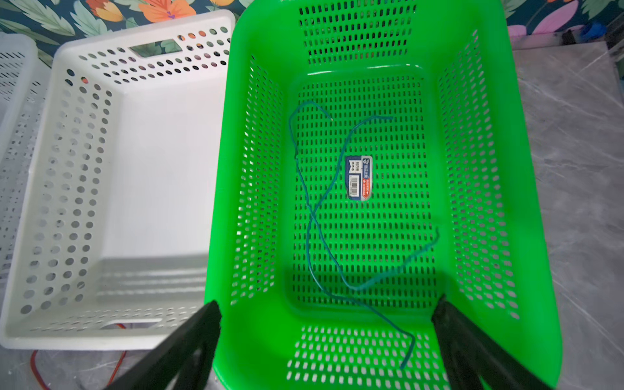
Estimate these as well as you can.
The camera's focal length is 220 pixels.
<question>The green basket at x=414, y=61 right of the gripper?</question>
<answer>Yes.</answer>
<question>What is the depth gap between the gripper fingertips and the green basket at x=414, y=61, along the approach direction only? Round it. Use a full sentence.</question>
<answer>For the fingertips to be even with the green basket at x=414, y=61, the arm must advance 10 in.</answer>
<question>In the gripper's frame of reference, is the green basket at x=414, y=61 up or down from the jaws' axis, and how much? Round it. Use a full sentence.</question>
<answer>The up/down offset of the green basket at x=414, y=61 from the tool axis, in the tool frame, is 4 in up.</answer>
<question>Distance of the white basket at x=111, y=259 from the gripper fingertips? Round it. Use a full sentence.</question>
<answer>The distance from the fingertips to the white basket at x=111, y=259 is 15 in.</answer>
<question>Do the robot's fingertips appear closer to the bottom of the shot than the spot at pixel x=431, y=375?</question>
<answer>No.</answer>
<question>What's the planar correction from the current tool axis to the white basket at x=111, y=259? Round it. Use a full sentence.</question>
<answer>The sideways and vertical offset from the gripper's axis to the white basket at x=111, y=259 is 12 in to the left and 5 in down.</answer>
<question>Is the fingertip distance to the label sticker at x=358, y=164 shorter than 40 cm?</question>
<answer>Yes.</answer>
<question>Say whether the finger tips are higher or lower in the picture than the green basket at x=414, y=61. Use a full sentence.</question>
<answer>In the picture, the finger tips appear lower than the green basket at x=414, y=61.</answer>
